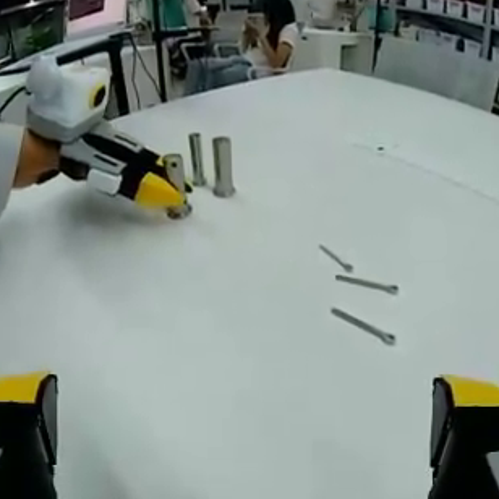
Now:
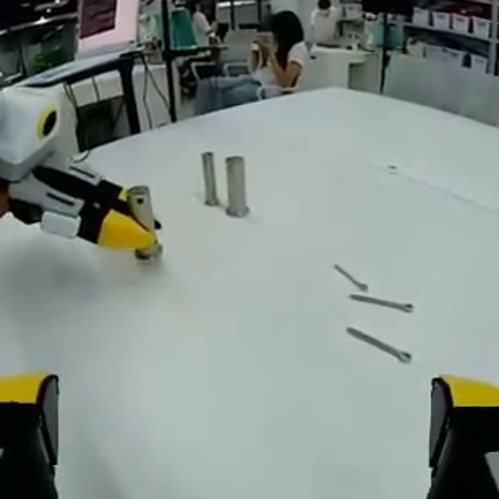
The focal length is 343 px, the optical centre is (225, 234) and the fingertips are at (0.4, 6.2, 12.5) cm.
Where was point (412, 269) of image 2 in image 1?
[401, 253]
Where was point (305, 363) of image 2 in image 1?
[291, 345]
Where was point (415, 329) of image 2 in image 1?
[402, 313]
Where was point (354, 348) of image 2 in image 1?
[340, 331]
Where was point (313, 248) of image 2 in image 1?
[300, 229]
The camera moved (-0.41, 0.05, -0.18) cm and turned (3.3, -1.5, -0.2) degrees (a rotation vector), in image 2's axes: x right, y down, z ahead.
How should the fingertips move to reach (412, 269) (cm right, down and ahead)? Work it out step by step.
In image 1: (401, 253)
Lens distortion: too large to triangulate
Estimated depth ≈ 28.1 cm
Right of the camera ≈ 17.1 cm
Down from the camera ≈ 3.3 cm
From the fingertips = (right, down, depth) - fingertips = (17.1, 3.3, 28.1) - (0.4, 6.2, 12.5) = (16.7, -2.9, 15.6) cm
Between the fingers? no
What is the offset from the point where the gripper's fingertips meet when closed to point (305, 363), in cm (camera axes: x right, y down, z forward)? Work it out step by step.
In image 1: (291, 345)
Lens distortion: too large to triangulate
Estimated depth ≈ 21.3 cm
Right of the camera ≈ 5.3 cm
Down from the camera ≈ 8.6 cm
From the fingertips = (right, down, depth) - fingertips = (5.3, 8.6, 21.3) - (0.4, 6.2, 12.5) = (4.9, 2.4, 8.8) cm
Between the fingers? no
